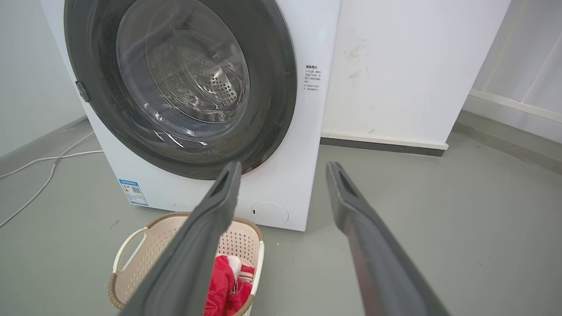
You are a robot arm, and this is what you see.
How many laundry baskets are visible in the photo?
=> One basket
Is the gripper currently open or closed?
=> The gripper is open.
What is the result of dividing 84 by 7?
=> Twelve
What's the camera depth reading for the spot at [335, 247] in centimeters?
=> 67.5cm
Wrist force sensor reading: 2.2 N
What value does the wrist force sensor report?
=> 2.2 N
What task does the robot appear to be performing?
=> It appears to be handling laundry at a washing machine.
